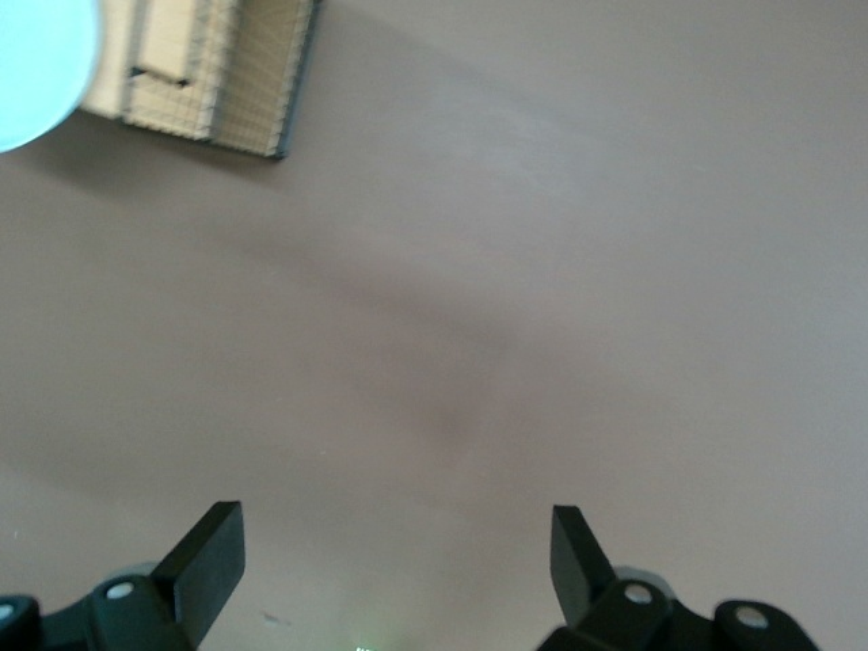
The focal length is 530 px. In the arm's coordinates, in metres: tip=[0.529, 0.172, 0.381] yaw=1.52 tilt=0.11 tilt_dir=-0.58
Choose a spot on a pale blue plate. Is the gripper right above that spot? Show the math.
Pale blue plate: at (49, 37)
Going straight down, the gripper lands at: (443, 307)
Offset right in the image ≈ -0.244 m
Offset up in the image ≈ 0.208 m
Image right, in the arm's axes = (cos(yaw), sin(yaw)) = (cos(1.52), sin(1.52)) = (0.051, 0.999)
Image up, in the arm's axes = (-sin(yaw), cos(yaw)) = (-0.999, 0.051)
Move = offset right × image right + offset up × image up = -0.244 × (0.051, 0.999) + 0.208 × (-0.999, 0.051) = (-0.220, -0.233) m
New position = tip + move = (0.529, 0.172) + (-0.220, -0.233) = (0.309, -0.061) m
Length of the move = √((-0.220)² + (-0.233)²) = 0.320 m
Lined up (within 0.02 m)? 0.320 ≥ 0.02, so no
